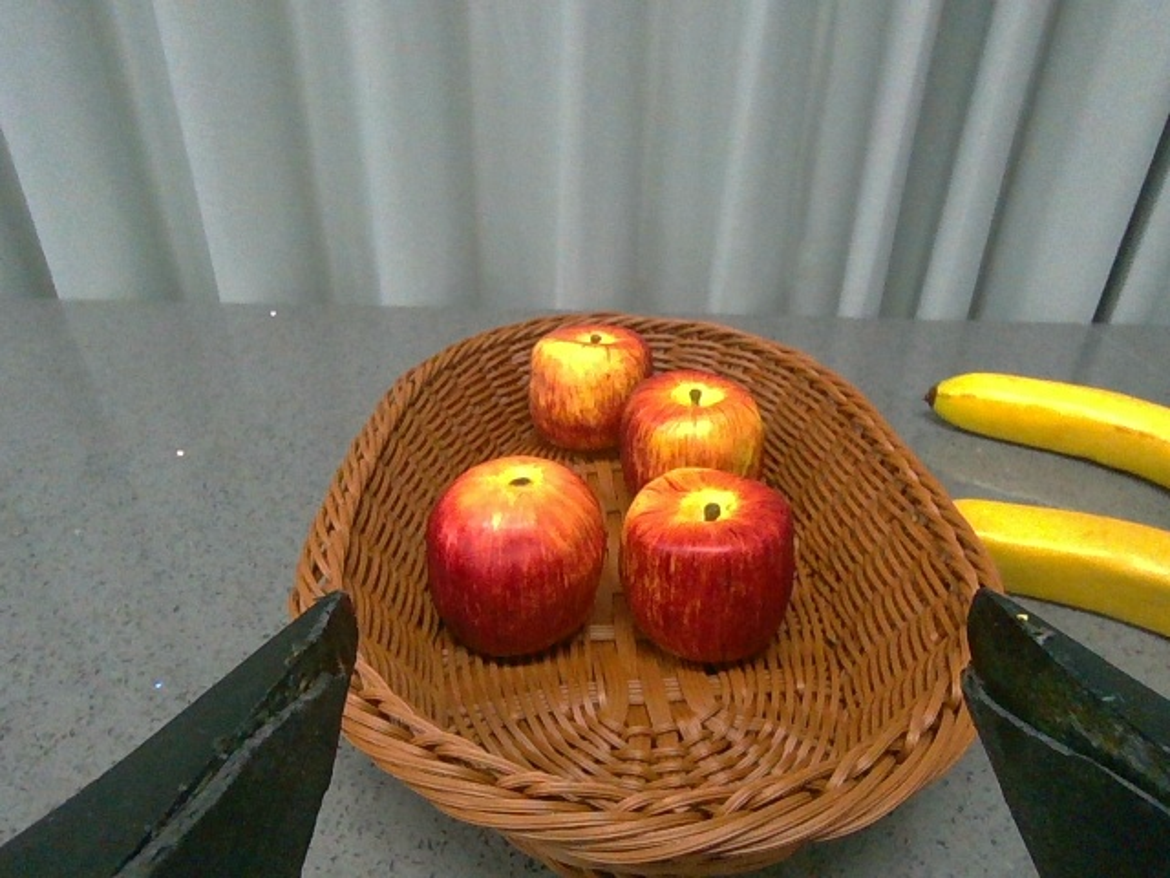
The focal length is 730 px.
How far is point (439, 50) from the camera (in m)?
0.59
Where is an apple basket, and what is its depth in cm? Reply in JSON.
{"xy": [640, 805], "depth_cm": 16.7}
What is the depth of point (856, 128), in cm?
61.5
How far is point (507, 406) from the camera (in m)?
0.43
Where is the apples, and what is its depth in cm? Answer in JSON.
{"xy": [704, 558], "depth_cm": 24.6}
